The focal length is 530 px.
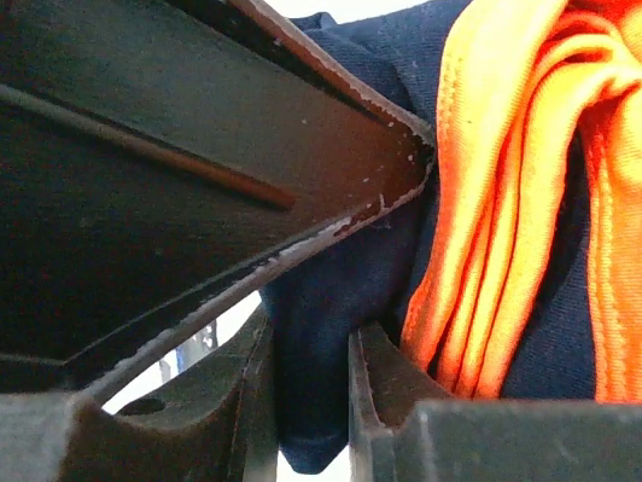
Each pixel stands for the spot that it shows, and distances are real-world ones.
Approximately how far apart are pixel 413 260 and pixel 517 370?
0.032m

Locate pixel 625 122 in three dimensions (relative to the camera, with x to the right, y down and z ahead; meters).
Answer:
(0.049, -0.019, 0.082)

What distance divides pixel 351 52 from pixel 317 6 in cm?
6.7

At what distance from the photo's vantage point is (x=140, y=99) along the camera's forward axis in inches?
2.58

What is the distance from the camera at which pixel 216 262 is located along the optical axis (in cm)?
8.3

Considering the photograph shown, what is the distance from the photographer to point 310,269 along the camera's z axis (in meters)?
0.114

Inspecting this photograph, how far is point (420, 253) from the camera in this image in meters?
0.116

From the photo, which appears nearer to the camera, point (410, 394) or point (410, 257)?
point (410, 394)

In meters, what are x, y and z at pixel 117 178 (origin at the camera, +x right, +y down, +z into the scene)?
(-0.026, -0.008, 0.067)

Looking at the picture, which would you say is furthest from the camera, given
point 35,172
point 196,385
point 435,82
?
point 435,82

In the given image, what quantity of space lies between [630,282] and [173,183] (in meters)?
0.075

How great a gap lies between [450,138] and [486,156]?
1.0 cm

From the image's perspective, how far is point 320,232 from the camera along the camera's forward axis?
0.095 metres

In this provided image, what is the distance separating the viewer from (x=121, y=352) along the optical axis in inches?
2.89

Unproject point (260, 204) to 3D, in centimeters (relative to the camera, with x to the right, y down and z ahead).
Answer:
(-1.0, -0.6, 8.4)

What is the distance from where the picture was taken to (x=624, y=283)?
8.6 centimetres

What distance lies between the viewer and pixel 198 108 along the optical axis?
71mm

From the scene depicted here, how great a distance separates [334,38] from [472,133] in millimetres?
41

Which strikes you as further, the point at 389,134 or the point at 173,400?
the point at 389,134

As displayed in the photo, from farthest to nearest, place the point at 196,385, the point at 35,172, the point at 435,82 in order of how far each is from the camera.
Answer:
the point at 435,82
the point at 196,385
the point at 35,172

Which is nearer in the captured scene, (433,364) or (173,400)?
(173,400)

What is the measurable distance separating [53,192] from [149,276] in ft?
0.059

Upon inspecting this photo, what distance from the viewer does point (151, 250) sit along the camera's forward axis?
74 mm
